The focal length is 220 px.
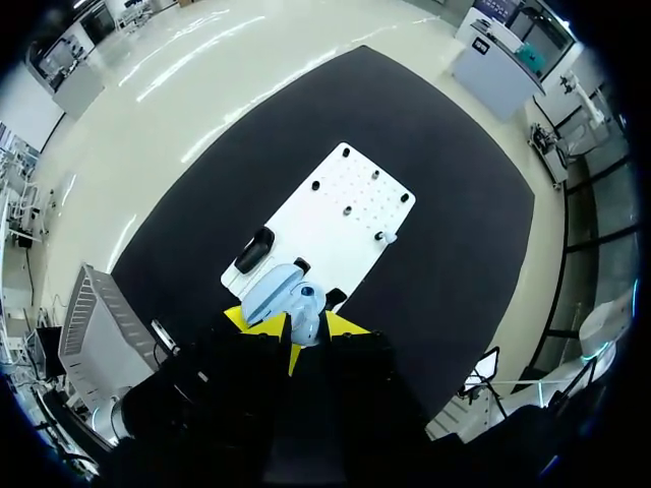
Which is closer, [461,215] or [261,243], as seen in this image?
[261,243]

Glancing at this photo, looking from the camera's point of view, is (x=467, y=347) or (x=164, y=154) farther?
(x=164, y=154)

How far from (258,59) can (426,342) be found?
0.715 meters

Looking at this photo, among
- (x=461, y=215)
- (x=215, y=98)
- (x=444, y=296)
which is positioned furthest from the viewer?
(x=215, y=98)

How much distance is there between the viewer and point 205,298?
0.282 m

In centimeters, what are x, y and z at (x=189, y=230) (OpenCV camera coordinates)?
(-19.6, -1.1, 30.2)

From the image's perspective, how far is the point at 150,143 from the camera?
337 millimetres

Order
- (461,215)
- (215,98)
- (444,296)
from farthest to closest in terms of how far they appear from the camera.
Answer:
1. (215,98)
2. (461,215)
3. (444,296)

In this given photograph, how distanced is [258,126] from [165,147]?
8.00 inches

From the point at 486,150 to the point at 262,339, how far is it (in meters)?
0.597

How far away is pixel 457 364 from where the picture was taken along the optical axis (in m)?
0.271

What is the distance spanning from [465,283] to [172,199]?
20.89 inches

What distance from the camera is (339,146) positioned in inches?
13.36

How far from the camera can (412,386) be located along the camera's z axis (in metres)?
0.262

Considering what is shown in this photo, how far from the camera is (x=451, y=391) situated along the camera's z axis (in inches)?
10.16

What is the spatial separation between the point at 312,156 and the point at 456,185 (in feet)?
0.916

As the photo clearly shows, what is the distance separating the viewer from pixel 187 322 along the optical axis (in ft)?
0.892

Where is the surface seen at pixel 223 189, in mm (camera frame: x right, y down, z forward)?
(-144, -76, 319)

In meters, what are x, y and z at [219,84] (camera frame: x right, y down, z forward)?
(-0.220, -0.358, 0.376)

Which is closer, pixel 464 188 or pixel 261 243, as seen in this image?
pixel 261 243

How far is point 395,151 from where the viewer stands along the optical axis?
348 mm

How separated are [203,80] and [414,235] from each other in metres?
0.587

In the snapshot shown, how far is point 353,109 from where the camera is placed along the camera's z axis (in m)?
0.366
